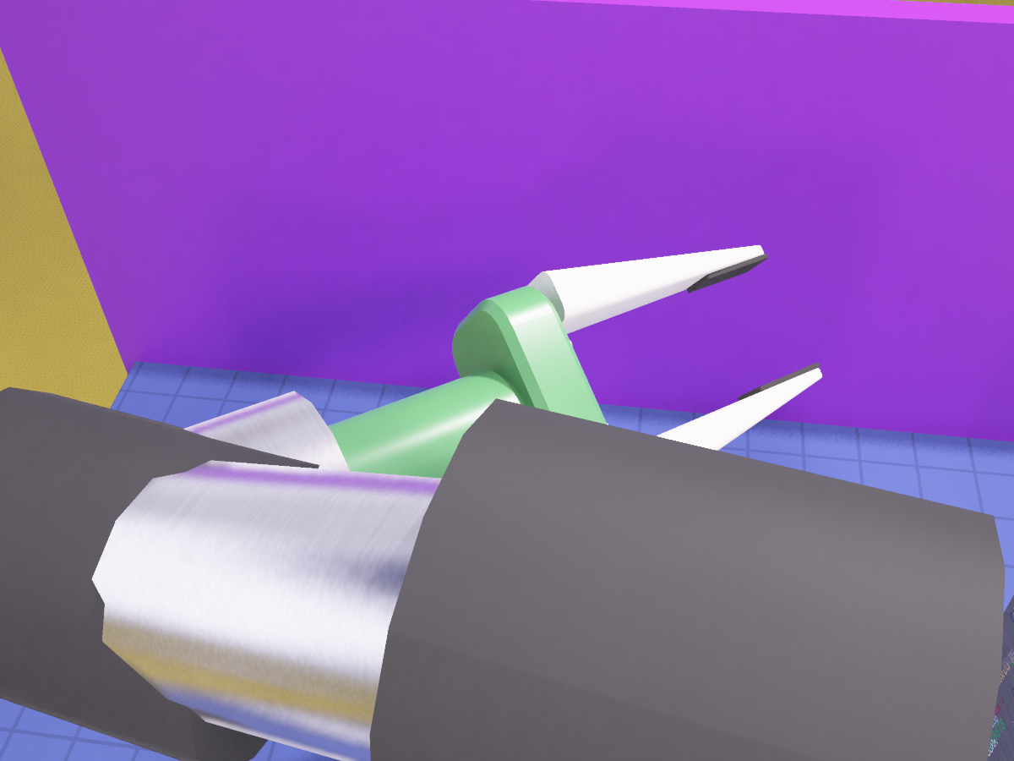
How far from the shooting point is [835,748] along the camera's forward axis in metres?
0.188

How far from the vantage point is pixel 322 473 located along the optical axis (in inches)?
11.80

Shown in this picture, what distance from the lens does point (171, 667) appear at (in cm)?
29.0

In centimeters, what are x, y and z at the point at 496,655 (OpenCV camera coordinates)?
(-0.2, 5.1, 20.2)

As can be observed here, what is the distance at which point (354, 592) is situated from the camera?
0.829 ft

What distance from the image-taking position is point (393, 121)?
68.5cm

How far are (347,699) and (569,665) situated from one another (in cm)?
7.3

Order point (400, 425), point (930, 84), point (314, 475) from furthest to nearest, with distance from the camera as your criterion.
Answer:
point (930, 84) → point (400, 425) → point (314, 475)

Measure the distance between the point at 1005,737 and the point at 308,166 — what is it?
52.2 cm

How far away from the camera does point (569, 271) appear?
42.4 centimetres

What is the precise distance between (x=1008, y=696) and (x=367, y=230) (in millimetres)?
480

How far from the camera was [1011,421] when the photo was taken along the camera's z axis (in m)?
0.793

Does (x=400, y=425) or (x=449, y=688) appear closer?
(x=449, y=688)

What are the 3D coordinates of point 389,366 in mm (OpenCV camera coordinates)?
(-91, -11, 848)

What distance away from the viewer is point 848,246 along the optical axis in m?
0.703

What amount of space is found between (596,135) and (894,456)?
0.333m

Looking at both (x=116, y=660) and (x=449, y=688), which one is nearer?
(x=449, y=688)

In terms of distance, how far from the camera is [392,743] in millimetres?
210

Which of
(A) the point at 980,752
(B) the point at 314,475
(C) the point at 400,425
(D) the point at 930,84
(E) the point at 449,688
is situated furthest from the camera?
(D) the point at 930,84

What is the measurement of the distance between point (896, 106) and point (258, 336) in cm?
48.5

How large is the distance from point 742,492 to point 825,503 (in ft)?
0.054

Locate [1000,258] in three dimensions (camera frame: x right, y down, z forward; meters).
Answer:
(0.313, -0.077, 0.692)
